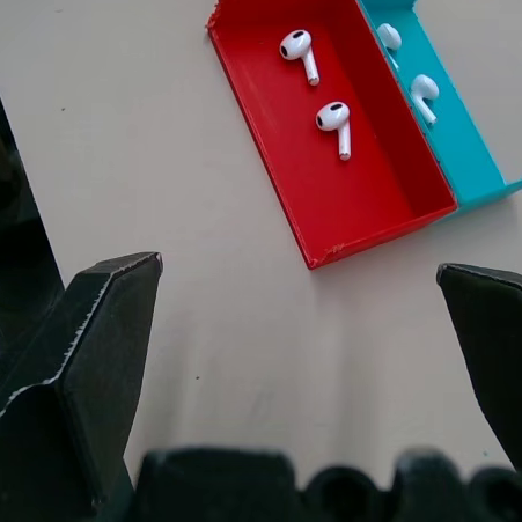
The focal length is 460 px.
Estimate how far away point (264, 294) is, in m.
0.220
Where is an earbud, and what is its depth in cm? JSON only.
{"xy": [295, 46], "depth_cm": 25.3}
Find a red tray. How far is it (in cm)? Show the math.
Location: (344, 206)
Edges: (252, 132), (392, 73)
Size in the image = sqrt((392 - 252)**2 + (132 - 73)**2) = 152 px
Real size ~ 8.1 cm
Distance from the camera = focal length * real size / size in the image = 460 * 8.1 / 152 = 24.5 cm
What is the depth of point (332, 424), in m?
0.209
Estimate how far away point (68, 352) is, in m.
0.059
